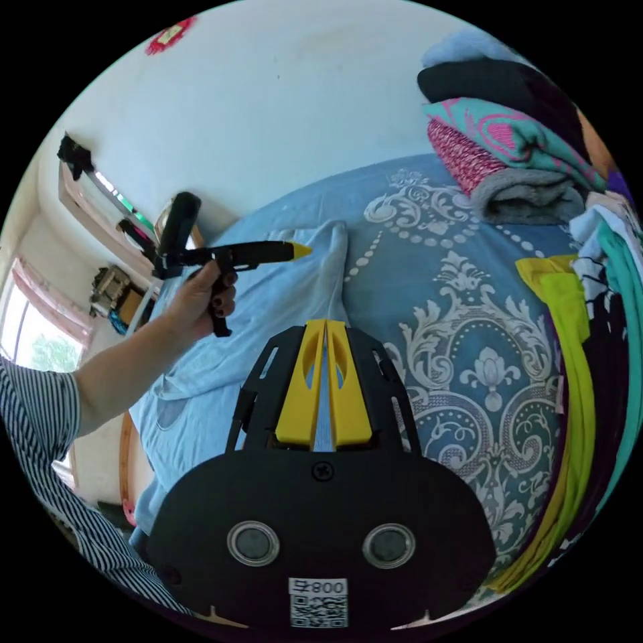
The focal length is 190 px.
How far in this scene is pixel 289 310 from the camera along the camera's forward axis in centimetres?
35.2

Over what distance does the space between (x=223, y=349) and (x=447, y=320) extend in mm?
442

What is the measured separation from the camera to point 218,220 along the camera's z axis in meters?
0.912

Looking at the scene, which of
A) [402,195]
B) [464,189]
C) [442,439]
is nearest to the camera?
[442,439]

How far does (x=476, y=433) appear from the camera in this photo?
141 millimetres

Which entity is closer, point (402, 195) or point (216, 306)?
point (216, 306)

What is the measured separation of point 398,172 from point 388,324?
557 mm

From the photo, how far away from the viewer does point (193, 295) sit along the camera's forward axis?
0.186 m

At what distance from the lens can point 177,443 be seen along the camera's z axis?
12.88 inches

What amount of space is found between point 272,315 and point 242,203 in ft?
2.748

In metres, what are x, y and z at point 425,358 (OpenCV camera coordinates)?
(0.127, 0.039, 0.211)

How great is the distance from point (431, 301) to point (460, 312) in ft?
0.144

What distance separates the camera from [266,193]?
75.8 centimetres

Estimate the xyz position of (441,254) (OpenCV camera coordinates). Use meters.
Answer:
(0.200, -0.121, 0.266)

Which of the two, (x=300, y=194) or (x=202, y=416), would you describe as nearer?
(x=202, y=416)

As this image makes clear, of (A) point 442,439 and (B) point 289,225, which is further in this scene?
(B) point 289,225

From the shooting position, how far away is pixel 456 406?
6.59 inches

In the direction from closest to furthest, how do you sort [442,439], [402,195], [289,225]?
1. [442,439]
2. [402,195]
3. [289,225]

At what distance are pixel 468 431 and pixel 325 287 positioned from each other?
0.293 metres

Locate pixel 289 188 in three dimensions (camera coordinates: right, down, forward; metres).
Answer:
(-0.161, -0.639, 0.721)

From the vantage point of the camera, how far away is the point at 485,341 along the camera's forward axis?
7.03 inches

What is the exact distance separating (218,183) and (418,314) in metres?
1.094

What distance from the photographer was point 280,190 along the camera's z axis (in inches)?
28.92
